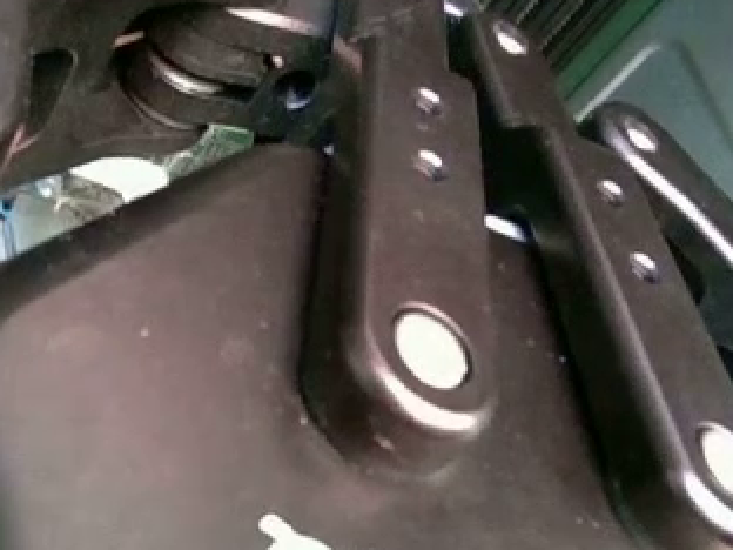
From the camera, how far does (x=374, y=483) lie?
6.2 centimetres

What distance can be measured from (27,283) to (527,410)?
3.9 centimetres

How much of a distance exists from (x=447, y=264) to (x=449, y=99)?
0.026 m

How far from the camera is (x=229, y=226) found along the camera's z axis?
0.072 m

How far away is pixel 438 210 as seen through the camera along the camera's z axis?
7.7cm

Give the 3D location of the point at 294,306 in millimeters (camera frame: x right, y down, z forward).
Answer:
(-5, 2, 70)

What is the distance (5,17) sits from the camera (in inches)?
2.86

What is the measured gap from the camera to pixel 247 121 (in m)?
0.105

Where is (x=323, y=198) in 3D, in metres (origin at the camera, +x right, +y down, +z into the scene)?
(-0.004, -0.007, 0.080)

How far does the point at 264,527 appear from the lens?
5.6 centimetres

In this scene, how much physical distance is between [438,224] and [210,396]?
25mm

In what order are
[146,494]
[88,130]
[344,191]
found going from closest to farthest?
[146,494], [344,191], [88,130]

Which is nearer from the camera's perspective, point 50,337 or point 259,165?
point 50,337

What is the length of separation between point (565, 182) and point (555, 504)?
0.033 m

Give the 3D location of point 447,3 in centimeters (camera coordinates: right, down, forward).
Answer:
(1.0, -3.4, 11.7)

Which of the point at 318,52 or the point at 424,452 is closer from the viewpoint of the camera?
the point at 424,452

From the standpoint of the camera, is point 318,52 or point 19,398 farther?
point 318,52

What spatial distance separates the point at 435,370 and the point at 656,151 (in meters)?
0.061

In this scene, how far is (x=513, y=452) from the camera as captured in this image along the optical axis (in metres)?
0.070

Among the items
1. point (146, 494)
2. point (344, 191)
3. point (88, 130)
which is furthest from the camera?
point (88, 130)

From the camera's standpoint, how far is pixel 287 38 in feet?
0.332

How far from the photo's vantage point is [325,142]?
3.72 inches
